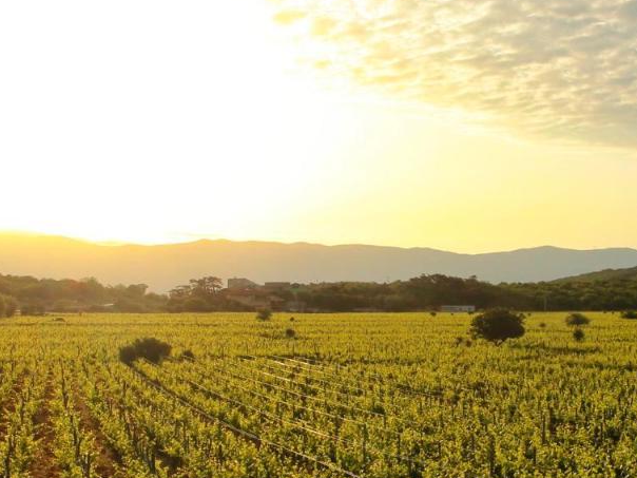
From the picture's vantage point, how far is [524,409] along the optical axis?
92.3ft

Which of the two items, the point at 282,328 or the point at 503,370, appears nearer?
the point at 503,370

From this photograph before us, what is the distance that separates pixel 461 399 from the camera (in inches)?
1228

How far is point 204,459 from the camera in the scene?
20.2 meters

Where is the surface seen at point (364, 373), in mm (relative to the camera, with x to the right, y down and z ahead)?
(2268, 6436, 42994)

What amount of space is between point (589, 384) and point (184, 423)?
16956 mm

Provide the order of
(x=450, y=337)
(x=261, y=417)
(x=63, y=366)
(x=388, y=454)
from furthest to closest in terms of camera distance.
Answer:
(x=450, y=337), (x=63, y=366), (x=261, y=417), (x=388, y=454)

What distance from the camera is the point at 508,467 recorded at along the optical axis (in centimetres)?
1793

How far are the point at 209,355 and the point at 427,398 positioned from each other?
2526cm

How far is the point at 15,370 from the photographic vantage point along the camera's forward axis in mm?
45469

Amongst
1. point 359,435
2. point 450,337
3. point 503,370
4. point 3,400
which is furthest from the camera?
point 450,337

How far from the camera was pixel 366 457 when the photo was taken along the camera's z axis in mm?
20287

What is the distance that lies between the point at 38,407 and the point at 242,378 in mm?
10857

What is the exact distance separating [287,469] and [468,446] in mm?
4672

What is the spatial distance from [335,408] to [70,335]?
47.6 metres

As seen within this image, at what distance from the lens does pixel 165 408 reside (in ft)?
101

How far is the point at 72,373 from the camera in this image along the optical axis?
152 ft

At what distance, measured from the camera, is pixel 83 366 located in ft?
161

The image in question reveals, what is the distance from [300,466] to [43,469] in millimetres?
7326

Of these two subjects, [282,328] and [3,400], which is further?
[282,328]

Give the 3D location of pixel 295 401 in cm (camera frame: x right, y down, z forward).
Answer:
(-77, 607, 3384)

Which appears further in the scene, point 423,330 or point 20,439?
point 423,330

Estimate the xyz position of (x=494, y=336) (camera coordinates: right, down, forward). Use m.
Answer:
(11.50, 6.37, 57.43)
